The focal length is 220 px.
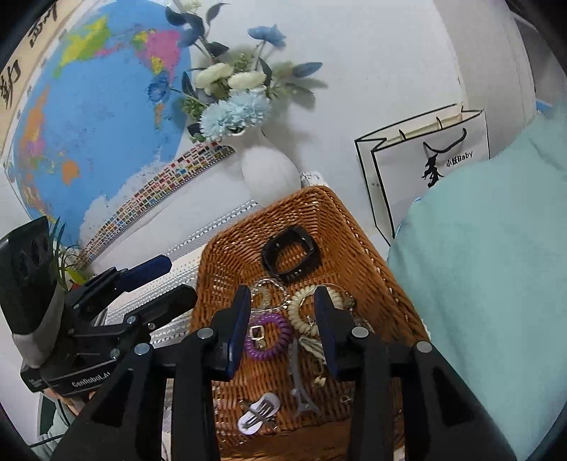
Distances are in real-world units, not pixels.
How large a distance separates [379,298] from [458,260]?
9.6 cm

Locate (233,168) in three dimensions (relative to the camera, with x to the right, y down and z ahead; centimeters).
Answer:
(-10.7, -14.5, 44.4)

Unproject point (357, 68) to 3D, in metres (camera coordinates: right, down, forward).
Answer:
(0.153, -0.342, 0.328)

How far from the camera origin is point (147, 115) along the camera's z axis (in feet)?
1.123

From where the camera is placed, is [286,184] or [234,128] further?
[286,184]

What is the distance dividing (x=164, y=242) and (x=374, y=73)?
655mm

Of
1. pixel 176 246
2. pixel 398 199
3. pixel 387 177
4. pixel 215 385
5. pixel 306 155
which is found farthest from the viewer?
pixel 176 246

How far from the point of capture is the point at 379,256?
0.162m

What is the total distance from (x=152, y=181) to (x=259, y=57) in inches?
13.94

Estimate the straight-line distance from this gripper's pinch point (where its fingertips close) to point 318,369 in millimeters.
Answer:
89

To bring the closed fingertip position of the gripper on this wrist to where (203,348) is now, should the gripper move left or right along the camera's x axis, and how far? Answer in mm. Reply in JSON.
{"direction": "left", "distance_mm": 31}

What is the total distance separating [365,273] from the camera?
0.558 ft

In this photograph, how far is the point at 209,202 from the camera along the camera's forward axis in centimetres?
48.4

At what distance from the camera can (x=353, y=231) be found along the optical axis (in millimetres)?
195

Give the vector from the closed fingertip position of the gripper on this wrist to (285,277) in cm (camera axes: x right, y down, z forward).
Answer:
(0.2, 0.8, 10.2)

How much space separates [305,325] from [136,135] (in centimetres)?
48.8

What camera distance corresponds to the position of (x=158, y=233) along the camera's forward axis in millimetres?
513

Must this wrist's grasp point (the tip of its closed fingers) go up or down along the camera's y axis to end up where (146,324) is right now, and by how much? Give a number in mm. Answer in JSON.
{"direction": "down", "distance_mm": 18}

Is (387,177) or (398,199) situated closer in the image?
(387,177)

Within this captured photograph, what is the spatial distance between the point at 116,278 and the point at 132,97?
15.83 inches

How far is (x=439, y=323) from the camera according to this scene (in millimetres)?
144

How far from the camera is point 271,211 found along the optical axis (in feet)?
0.966

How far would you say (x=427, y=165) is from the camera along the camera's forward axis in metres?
0.354

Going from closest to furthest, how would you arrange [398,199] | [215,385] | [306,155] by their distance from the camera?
[215,385], [398,199], [306,155]

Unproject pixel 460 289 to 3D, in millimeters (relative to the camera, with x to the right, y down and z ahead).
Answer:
(158, 47, 142)

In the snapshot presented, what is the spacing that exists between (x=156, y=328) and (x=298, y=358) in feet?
0.400

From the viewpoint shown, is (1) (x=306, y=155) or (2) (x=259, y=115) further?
(1) (x=306, y=155)
